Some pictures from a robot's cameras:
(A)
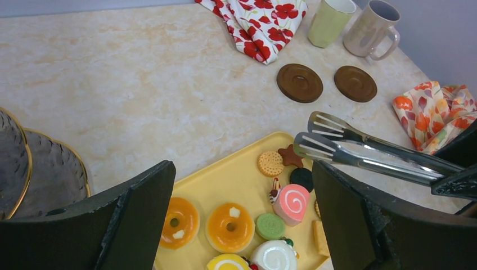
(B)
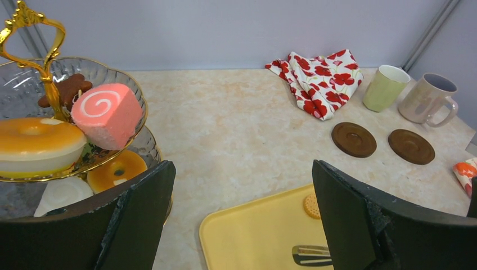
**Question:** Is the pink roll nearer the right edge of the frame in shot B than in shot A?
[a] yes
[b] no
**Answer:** b

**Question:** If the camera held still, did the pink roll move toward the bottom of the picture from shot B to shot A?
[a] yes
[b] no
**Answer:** a

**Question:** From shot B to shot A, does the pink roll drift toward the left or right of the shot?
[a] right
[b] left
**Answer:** a

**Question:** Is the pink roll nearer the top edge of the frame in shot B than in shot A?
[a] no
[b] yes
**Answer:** b

